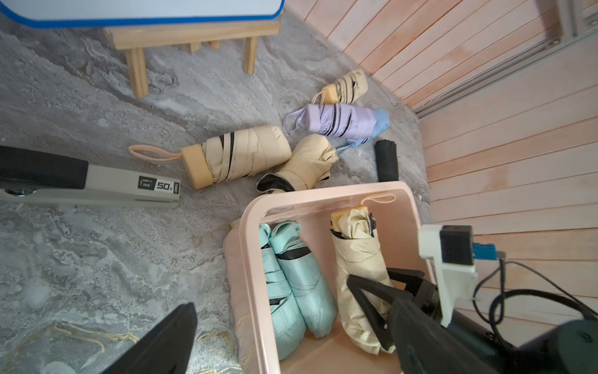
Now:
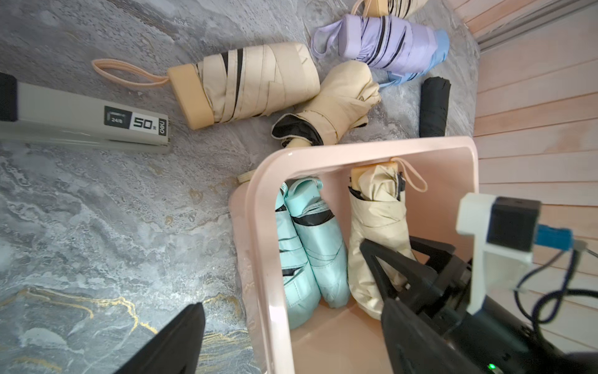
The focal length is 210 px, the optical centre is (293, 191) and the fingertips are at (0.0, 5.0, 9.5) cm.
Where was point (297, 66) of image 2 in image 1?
[273, 140]
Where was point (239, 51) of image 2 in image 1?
[231, 134]
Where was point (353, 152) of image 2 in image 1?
[316, 195]
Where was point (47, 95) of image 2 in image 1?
[105, 171]
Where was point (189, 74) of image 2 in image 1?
[196, 151]
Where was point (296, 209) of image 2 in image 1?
[278, 247]
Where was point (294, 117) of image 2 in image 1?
[273, 175]
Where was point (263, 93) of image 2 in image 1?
[249, 160]
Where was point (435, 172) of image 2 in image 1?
[386, 209]
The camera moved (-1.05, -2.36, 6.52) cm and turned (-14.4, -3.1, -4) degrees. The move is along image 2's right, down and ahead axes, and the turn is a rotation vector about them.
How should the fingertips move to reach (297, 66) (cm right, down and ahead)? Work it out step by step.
In image 1: (273, 140)
Lens distortion: small, but non-square pixels can throw off triangulation
Depth ~ 23.4 cm
Right of the camera ~ 0.5 cm
Down from the camera ~ -13.1 cm
From the fingertips = (right, down, depth) - fingertips = (0.5, -13.1, 23.4) - (0.0, 5.0, 9.5) = (0.5, -18.1, 13.9) cm
Between the fingers? no
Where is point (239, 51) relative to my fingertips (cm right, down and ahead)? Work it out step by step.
In image 1: (231, 134)
Lens distortion: small, but non-square pixels can throw off triangulation
Depth ~ 20.9 cm
Right of the camera ~ -5.4 cm
Down from the camera ~ -13.0 cm
From the fingertips = (right, down, depth) - fingertips = (-5.4, -13.0, 20.9) - (0.0, 5.0, 9.5) = (-5.4, -18.0, 11.4) cm
Between the fingers? no
